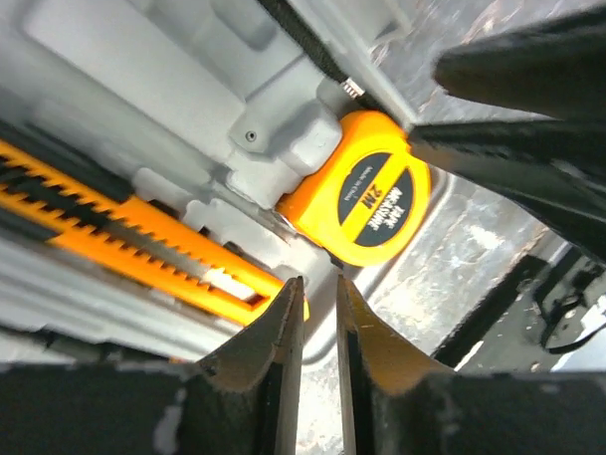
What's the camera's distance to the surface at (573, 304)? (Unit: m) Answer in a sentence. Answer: The estimated depth of the surface at (573, 304) from the camera is 0.328 m.
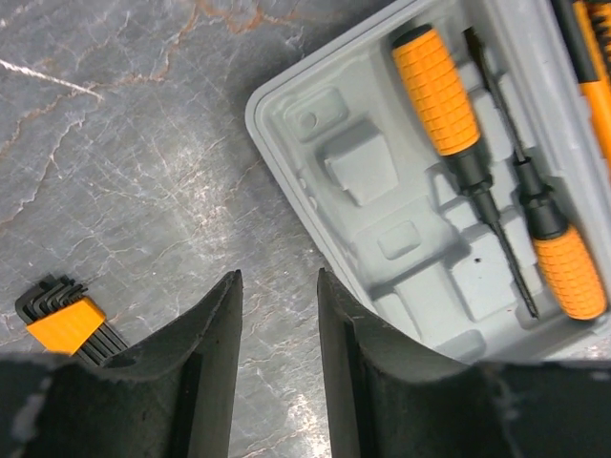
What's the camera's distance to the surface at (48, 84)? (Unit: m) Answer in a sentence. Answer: The estimated depth of the surface at (48, 84) from the camera is 0.185 m.
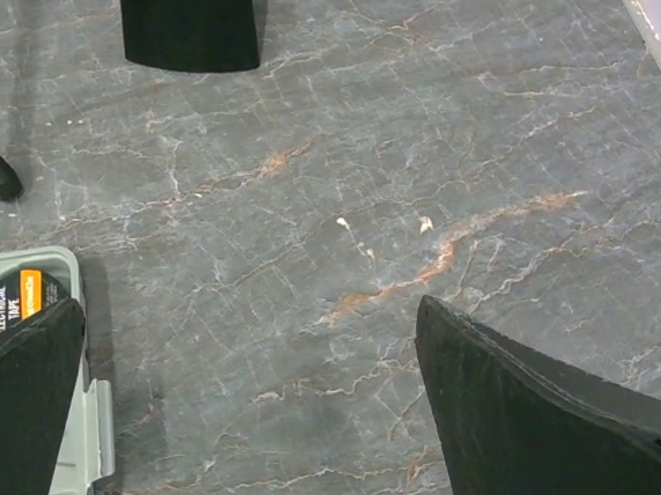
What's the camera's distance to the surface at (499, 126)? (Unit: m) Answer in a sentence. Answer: The estimated depth of the surface at (499, 126) from the camera is 0.386 m.
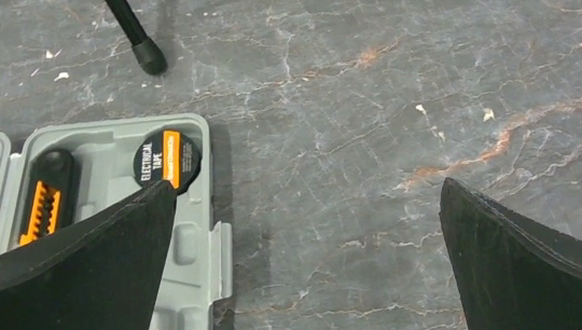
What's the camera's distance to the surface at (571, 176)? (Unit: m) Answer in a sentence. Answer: The estimated depth of the surface at (571, 176) from the camera is 0.298 m.
